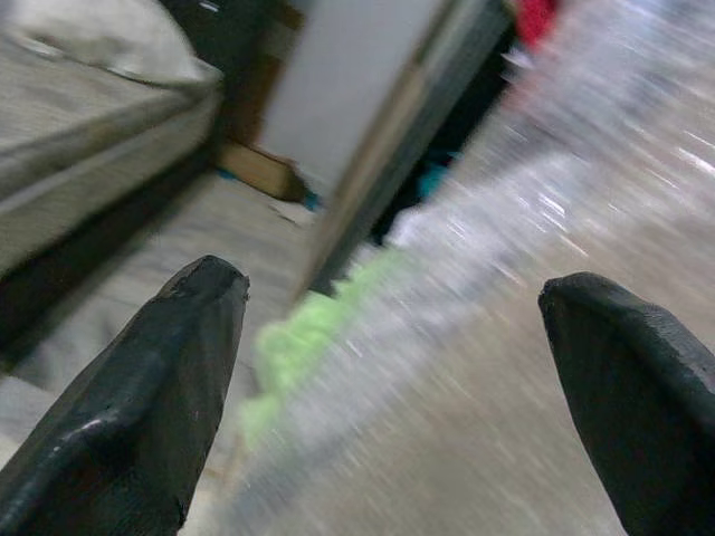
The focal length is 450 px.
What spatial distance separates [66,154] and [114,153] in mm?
104

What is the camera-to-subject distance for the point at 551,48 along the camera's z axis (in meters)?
0.565

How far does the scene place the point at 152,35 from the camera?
0.988 metres

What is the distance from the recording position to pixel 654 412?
2.66 inches

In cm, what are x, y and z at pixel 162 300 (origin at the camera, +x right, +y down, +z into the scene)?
(-3.2, 0.6, 7.4)

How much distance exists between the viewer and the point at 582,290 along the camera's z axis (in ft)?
0.281

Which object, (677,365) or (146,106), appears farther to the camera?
(146,106)

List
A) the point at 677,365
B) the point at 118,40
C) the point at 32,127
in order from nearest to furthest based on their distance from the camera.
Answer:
1. the point at 677,365
2. the point at 32,127
3. the point at 118,40

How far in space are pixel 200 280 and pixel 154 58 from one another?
111.5 centimetres

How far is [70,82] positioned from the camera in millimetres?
880

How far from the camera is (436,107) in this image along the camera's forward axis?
37.27 inches

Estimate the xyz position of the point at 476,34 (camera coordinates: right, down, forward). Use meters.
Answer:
(0.229, -0.454, 0.890)

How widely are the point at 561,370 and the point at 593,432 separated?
0.047 feet

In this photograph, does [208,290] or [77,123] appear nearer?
[208,290]

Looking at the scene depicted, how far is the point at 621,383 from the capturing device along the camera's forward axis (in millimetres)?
74

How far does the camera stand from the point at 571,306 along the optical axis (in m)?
0.088

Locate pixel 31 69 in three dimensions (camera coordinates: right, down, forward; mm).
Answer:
(-618, -367, 850)

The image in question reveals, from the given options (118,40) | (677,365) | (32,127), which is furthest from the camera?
(118,40)

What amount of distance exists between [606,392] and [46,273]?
40.37 inches

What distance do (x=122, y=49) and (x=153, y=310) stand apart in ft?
3.652

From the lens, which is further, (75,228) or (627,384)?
(75,228)

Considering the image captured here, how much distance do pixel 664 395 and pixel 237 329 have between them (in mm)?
77

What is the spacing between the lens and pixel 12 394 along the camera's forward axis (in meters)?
0.806
